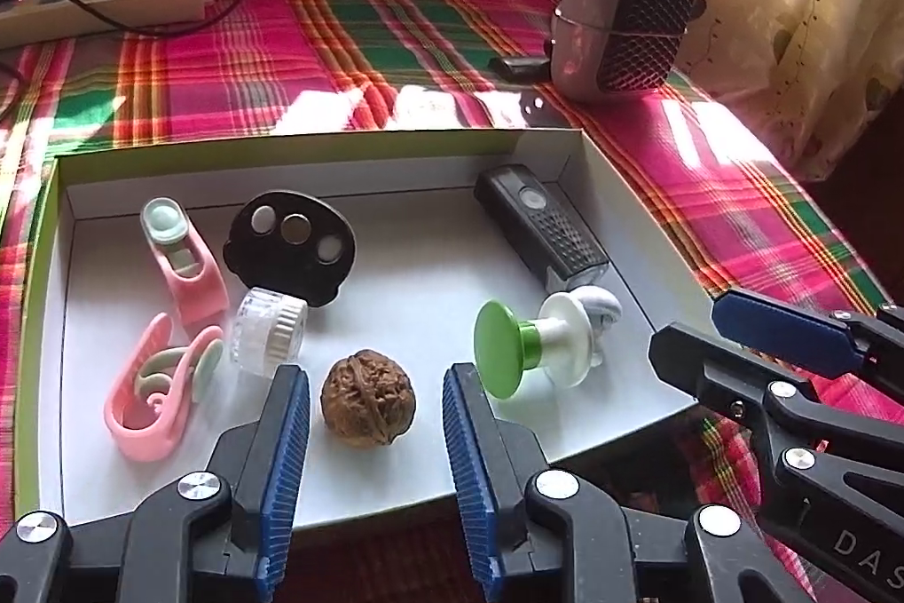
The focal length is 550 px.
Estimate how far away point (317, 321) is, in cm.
19.6
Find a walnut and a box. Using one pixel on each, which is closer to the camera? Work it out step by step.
Walnut: at (367, 398), depth ≈ 15.2 cm
Box: at (286, 149), depth ≈ 21.5 cm
Compare the depths: 15.2 < 21.5
Answer: walnut
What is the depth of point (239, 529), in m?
0.073
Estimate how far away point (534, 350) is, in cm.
17.3
